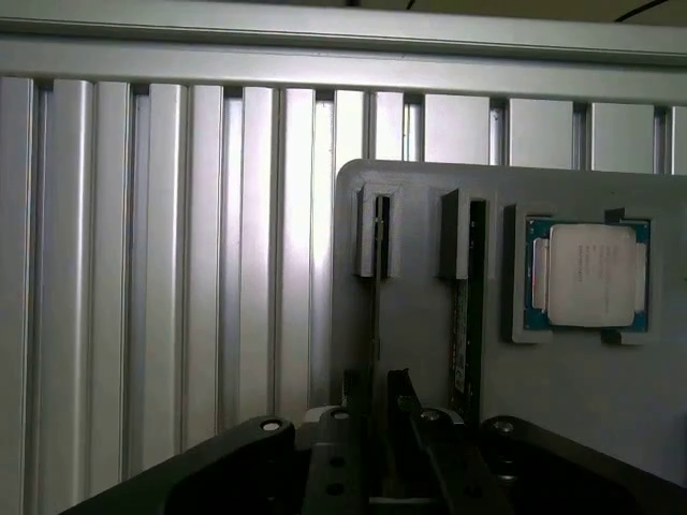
What's the z-distance of the square processor from the camera, in centimetres?
17 cm.
Can you tell whether the square processor is broader than 3 cm? True or false?
True.
